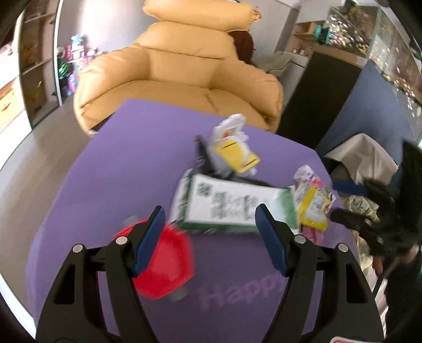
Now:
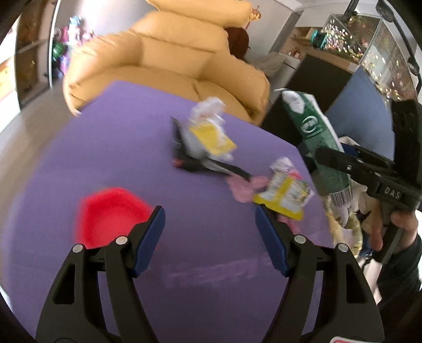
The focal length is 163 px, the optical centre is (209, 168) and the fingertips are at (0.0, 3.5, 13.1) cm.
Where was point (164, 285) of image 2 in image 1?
[201, 307]
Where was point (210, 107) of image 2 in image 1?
[232, 124]
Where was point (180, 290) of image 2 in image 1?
[216, 310]
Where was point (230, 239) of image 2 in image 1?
[260, 257]
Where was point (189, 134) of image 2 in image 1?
[214, 154]
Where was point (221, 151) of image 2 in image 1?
[247, 167]
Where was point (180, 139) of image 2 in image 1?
[203, 157]
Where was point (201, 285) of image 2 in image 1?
[235, 304]
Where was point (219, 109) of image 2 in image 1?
[242, 125]
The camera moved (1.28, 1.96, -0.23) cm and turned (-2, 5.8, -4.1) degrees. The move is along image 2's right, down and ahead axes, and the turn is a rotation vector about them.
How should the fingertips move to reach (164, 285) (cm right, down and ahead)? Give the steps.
Match in image 1: (201, 307)
Lens distortion: too large to triangulate
Depth by eye ≈ 11.9 cm
Right of the camera ≈ -4.2 cm
Down from the camera ≈ 10.9 cm
Offset = (right, down, depth) - fingertips = (-4.2, 10.9, 11.9) - (0.0, 3.5, 13.1) = (-4.2, 7.4, -1.2) cm
Between the fingers? no
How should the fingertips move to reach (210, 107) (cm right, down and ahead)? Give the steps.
Match in image 1: (232, 124)
Lens distortion: too large to triangulate
Depth by eye ≈ 21.0 cm
Right of the camera ≈ 0.1 cm
Down from the camera ≈ -8.3 cm
Offset = (right, down, depth) - fingertips = (0.1, -8.3, 21.0) - (0.0, 3.5, 13.1) = (0.1, -11.8, 7.9) cm
Between the fingers? no
